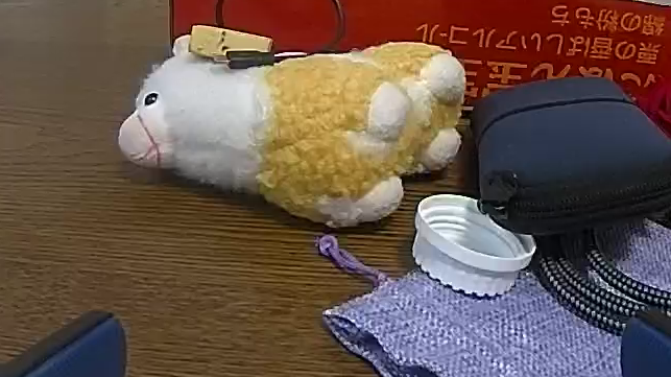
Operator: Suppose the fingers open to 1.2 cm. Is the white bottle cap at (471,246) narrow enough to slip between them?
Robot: no
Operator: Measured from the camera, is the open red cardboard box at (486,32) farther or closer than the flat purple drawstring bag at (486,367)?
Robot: farther
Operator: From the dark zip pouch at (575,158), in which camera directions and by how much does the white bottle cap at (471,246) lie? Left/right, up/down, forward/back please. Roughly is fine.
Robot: 4 cm to the left, then 3 cm down, then 1 cm back
